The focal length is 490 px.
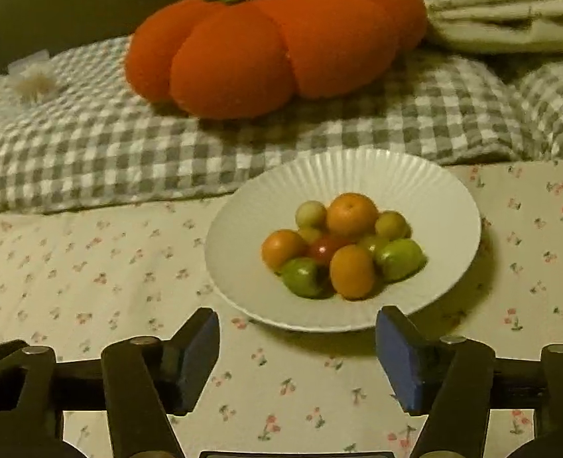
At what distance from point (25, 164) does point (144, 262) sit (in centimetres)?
24.8

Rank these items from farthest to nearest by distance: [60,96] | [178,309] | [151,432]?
[60,96] > [178,309] > [151,432]

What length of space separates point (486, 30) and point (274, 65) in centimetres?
29.3

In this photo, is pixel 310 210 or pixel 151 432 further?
pixel 310 210

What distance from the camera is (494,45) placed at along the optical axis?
551mm

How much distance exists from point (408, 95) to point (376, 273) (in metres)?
0.240

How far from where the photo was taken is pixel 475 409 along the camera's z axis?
0.071m

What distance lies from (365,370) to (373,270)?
0.068 metres

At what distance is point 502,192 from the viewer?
15.99 inches

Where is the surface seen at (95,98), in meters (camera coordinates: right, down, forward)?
(-0.253, -0.173, 0.622)

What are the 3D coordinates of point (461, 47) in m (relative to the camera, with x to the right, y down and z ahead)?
(0.231, -0.231, 0.576)

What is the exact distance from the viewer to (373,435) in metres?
0.273

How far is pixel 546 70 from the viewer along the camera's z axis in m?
0.520

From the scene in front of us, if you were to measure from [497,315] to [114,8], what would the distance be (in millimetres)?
946

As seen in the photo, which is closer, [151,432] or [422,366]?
[151,432]

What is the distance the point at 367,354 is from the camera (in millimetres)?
319

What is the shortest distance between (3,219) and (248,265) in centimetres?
36.3

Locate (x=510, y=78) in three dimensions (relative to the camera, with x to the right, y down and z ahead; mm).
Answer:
(308, -200, 595)

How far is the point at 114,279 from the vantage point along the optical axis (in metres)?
0.434

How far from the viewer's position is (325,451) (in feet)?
0.894

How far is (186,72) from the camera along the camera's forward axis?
46.5cm

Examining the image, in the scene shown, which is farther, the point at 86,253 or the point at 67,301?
the point at 86,253

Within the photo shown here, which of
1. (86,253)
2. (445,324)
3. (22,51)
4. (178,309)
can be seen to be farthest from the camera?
(22,51)
